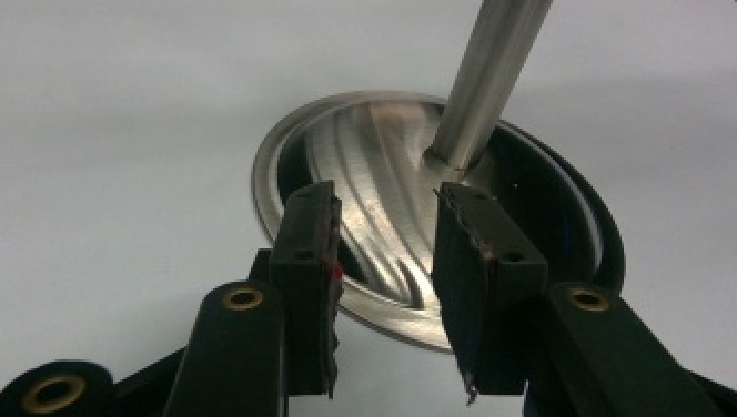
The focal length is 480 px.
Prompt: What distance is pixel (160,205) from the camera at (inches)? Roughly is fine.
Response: 6 in

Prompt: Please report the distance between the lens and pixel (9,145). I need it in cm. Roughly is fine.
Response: 17 cm

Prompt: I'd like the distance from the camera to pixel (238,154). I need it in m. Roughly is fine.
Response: 0.19 m

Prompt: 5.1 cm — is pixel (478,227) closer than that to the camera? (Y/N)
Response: N

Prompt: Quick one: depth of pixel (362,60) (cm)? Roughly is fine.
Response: 27 cm

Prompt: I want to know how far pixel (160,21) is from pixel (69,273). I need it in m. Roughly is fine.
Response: 0.18 m

